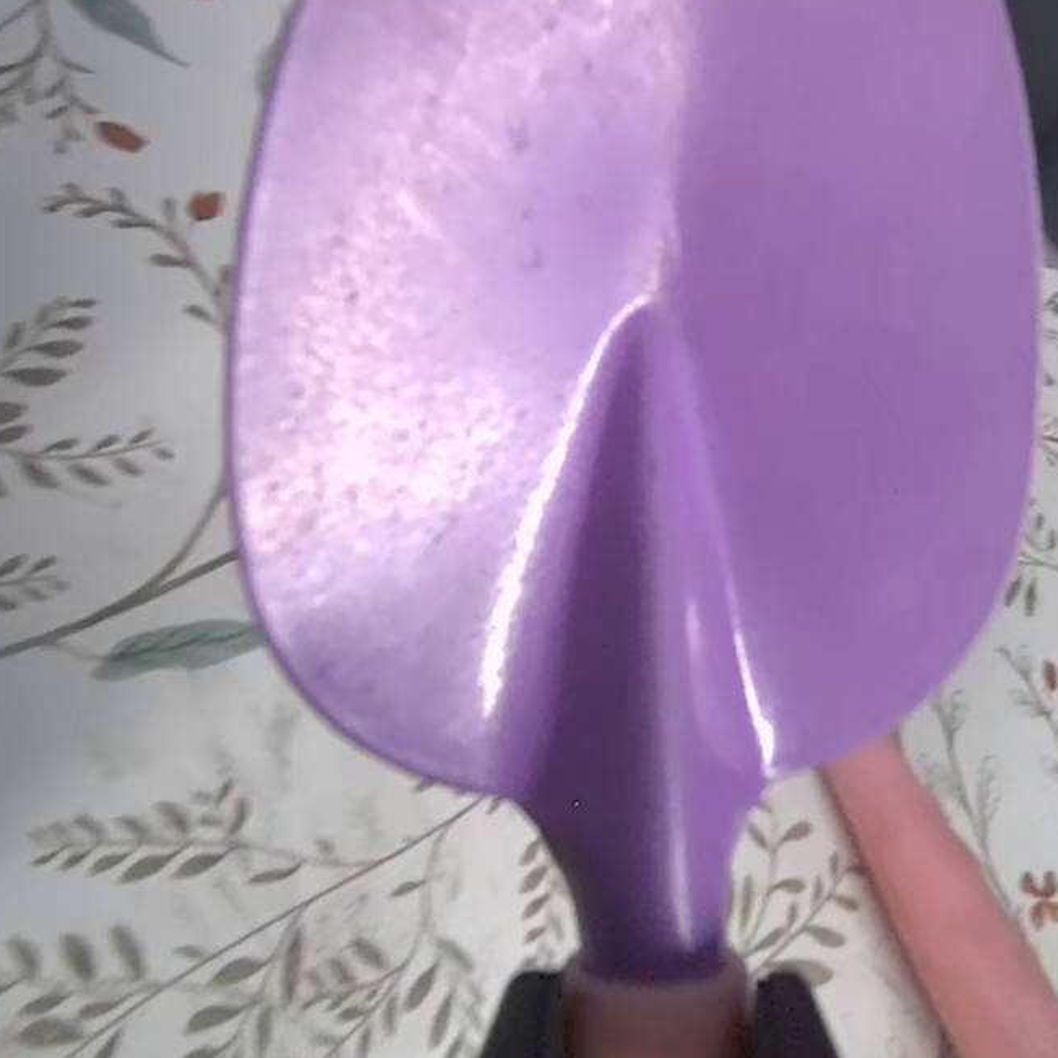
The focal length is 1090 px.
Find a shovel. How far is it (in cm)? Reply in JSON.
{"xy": [638, 346], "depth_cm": 7.8}
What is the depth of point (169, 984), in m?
0.19
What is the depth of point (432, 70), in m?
0.07
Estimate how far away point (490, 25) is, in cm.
7.2
